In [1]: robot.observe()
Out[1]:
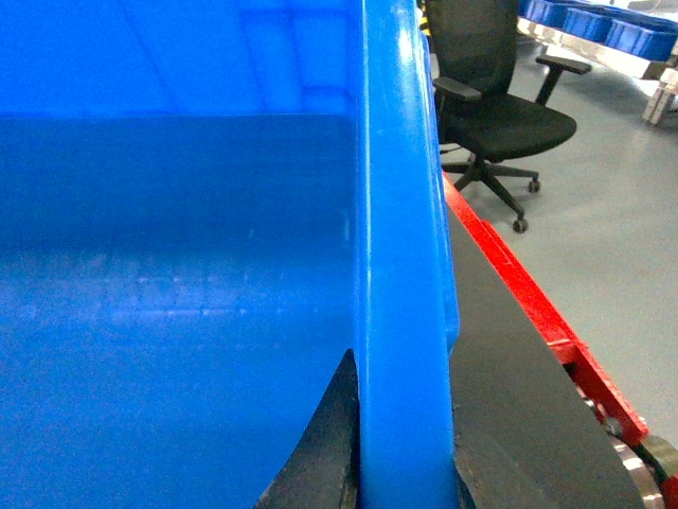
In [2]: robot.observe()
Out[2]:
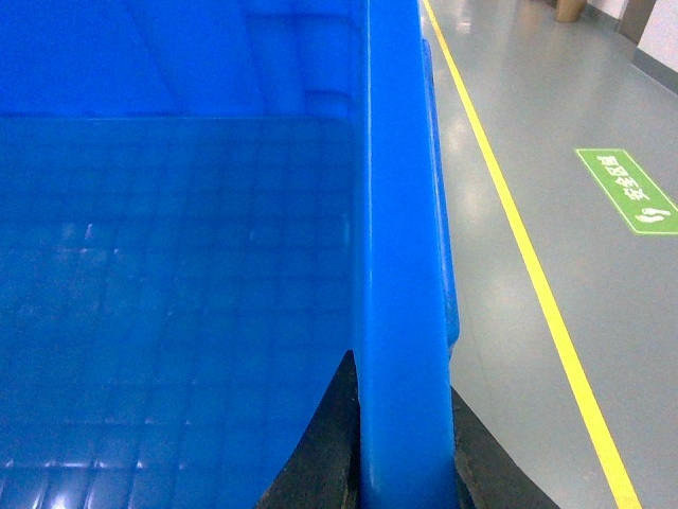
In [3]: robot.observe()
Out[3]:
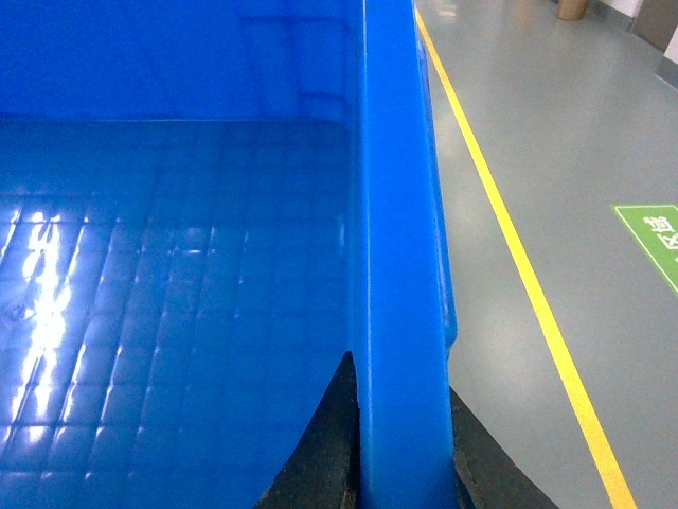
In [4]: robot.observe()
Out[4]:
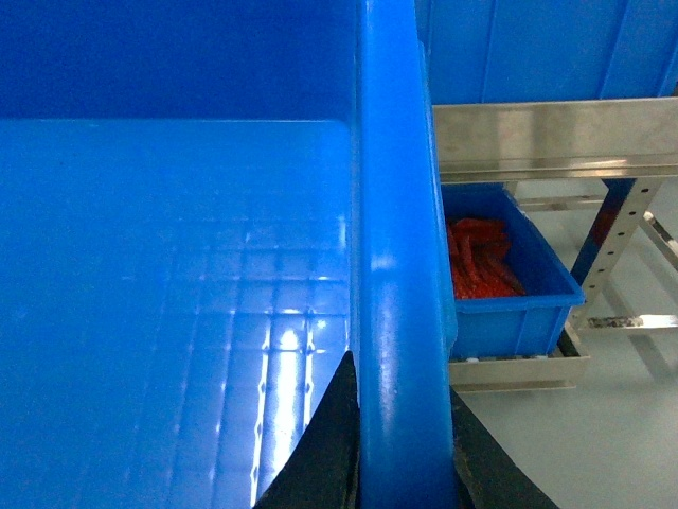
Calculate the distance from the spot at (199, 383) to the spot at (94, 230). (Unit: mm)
126 millimetres.
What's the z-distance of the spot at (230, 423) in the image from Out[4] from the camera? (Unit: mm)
221 millimetres.
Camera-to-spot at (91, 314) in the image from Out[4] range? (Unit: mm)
249 millimetres.
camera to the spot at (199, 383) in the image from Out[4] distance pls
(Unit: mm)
231 millimetres.
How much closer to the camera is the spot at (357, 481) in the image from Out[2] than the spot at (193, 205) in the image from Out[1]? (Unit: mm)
218 millimetres.
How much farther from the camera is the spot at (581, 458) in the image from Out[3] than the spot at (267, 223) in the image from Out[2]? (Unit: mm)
840 millimetres.
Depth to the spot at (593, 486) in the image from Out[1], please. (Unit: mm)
331 millimetres.
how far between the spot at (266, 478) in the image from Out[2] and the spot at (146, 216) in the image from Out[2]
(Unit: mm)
176 millimetres.
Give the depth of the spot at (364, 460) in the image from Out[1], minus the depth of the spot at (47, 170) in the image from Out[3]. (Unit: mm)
-230 millimetres.
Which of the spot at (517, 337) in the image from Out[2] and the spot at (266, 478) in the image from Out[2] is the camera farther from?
The spot at (517, 337) in the image from Out[2].
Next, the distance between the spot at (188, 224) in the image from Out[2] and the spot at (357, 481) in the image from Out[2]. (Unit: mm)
236 millimetres.
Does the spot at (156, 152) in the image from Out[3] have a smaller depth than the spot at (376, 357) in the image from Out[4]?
No.
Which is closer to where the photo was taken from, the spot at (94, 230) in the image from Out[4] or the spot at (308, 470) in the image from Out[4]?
The spot at (308, 470) in the image from Out[4].
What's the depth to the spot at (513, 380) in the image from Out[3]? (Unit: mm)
1250 millimetres.
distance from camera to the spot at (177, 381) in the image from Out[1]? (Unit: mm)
235 millimetres.
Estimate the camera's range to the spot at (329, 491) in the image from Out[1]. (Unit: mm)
61 millimetres.
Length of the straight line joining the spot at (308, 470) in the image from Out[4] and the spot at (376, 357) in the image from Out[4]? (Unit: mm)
23 millimetres.
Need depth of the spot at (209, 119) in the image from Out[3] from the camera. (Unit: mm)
305 millimetres.
